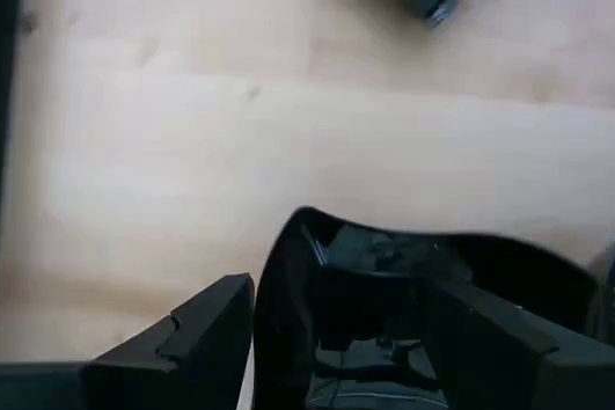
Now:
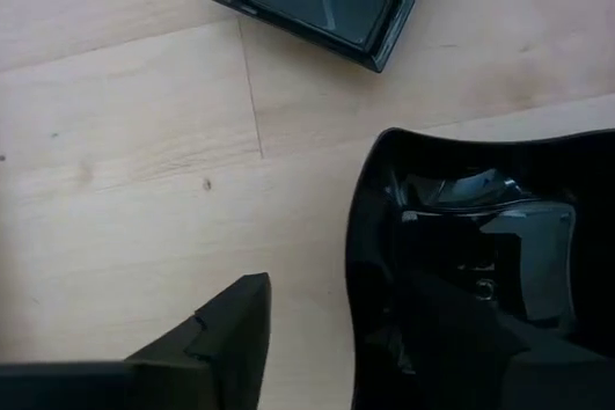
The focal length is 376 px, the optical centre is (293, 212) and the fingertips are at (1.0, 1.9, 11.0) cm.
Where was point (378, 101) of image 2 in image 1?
[422, 60]
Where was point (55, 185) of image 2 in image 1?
[114, 56]
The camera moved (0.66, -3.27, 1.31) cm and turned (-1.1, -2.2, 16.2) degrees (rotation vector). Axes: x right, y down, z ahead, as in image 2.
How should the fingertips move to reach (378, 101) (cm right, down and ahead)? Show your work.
In image 1: (422, 60)
Lens distortion: small
With the camera's turn undone = (422, 60) rotated by (1.1, 2.2, -16.2) degrees = (390, 17)
Disparity in y = 17 - 101 = -84 px
Pixels from centre = 17 - 212 = -195 px
Depth = (focal length * move down - pixels from centre * move ahead) / disparity = (376 * (-3.27) - (-195) * 1.31) / (-84) = (-1229.52 - (-255.45)) / (-84) = -974.07 / (-84) = 11.6 cm
Right of the camera = (x - centre x) * depth / focal length = (378 - 293) * 11.6 / 376 = 2.6 cm
Down from the camera = (y - centre y) * depth / focal length = (101 - 212) * 11.6 / 376 = -3.4 cm
Offset = (right, down, depth) - fingertips = (2.6, -3.4, 11.6) - (1.0, 1.9, 11.0) = (1.6, -5.3, 0.6) cm
Would closing now pinch that exact spot? no
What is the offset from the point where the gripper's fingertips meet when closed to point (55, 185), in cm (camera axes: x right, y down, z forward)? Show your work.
In image 1: (114, 56)
Lens distortion: small
With the camera's turn undone = (114, 56) rotated by (1.1, 2.2, -16.2) degrees = (93, 104)
Disparity in y = 104 - 185 = -81 px
Pixels from centre = 104 - 212 = -108 px
Depth = (focal length * move down - pixels from centre * move ahead) / disparity = (376 * (-3.27) - (-108) * 1.31) / (-81) = (-1229.52 - (-141.48)) / (-81) = -1088.04 / (-81) = 13.4 cm
Right of the camera ≈ -8.6 cm
Down from the camera ≈ -1.0 cm
Offset = (right, down, depth) - fingertips = (-8.6, -1.0, 13.4) - (1.0, 1.9, 11.0) = (-9.6, -2.9, 2.4) cm
Would closing now pinch that exact spot? no
